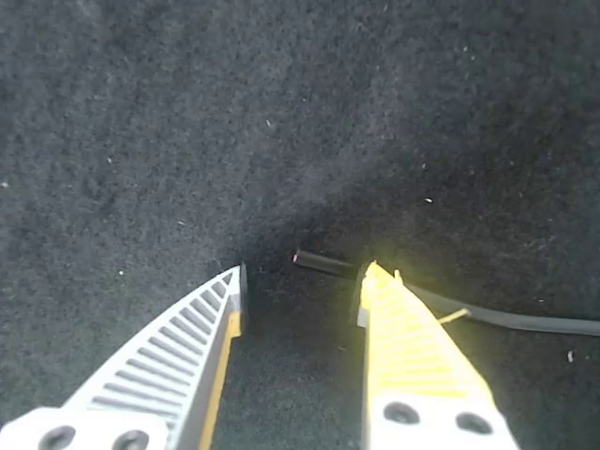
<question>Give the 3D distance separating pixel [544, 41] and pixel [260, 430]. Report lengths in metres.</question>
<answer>Just about 0.126 metres.</answer>
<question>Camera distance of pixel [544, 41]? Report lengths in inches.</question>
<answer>Roughly 3.9 inches from the viewpoint.</answer>
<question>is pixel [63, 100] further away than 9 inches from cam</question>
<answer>No</answer>
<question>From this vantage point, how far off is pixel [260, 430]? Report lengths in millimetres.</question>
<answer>Roughly 126 millimetres from the viewpoint.</answer>
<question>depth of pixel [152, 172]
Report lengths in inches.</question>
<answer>Approximately 4.2 inches.</answer>
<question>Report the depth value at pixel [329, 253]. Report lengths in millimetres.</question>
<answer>112 millimetres.</answer>
